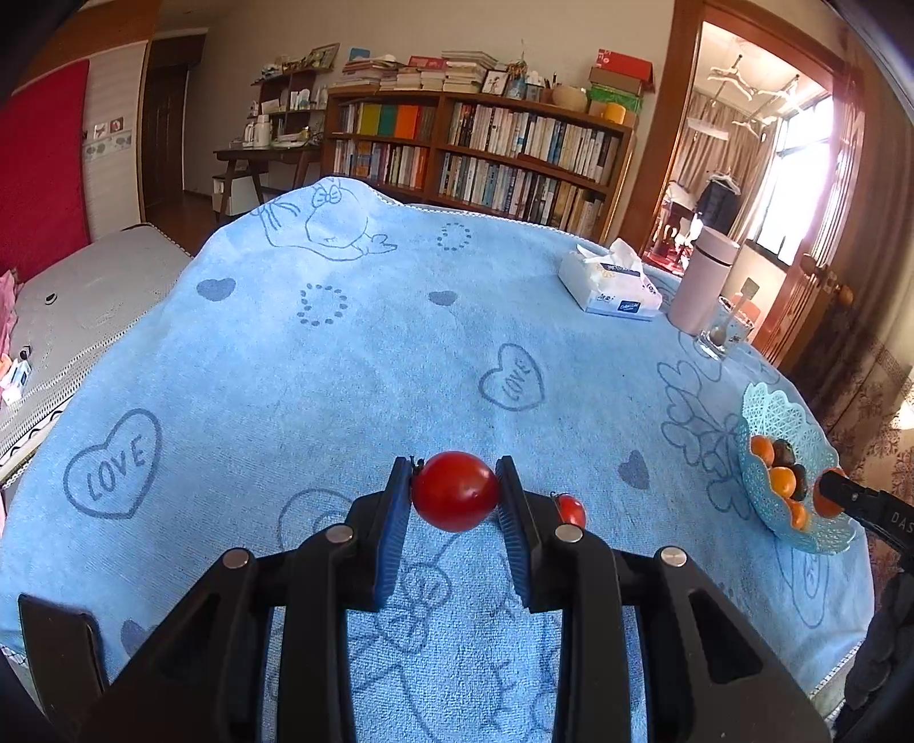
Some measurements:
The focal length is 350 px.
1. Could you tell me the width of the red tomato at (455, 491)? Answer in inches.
1.1 inches
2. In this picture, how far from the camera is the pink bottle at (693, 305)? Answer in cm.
42.0 centimetres
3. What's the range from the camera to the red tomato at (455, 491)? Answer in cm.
10.8 centimetres
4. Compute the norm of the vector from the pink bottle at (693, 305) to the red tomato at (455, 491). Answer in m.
0.490 metres
